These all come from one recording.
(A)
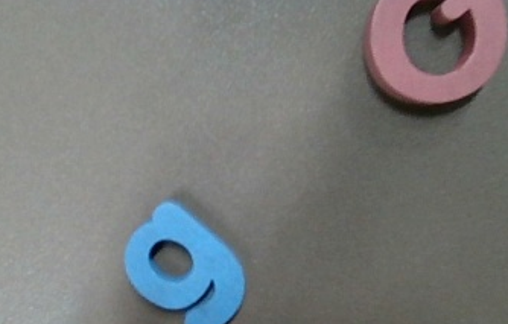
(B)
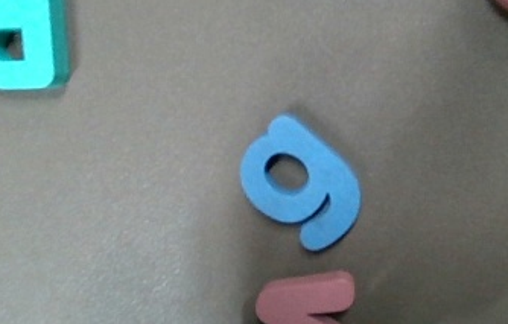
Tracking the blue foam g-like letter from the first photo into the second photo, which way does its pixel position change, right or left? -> right
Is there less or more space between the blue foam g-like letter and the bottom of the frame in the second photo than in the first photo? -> more
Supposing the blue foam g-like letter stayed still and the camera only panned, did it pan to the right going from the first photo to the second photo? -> no
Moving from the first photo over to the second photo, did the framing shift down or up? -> down
